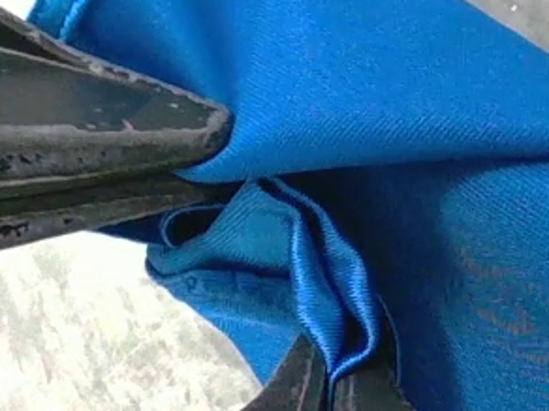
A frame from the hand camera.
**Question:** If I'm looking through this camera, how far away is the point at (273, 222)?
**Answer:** 13 centimeters.

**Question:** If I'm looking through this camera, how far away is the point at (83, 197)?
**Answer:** 12 centimeters.

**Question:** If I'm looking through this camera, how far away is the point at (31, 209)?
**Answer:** 11 centimeters.

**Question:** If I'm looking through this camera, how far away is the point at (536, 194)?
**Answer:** 10 centimeters.

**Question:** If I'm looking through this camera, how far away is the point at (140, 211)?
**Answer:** 12 centimeters.

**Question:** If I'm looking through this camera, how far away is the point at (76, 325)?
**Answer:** 24 centimeters.

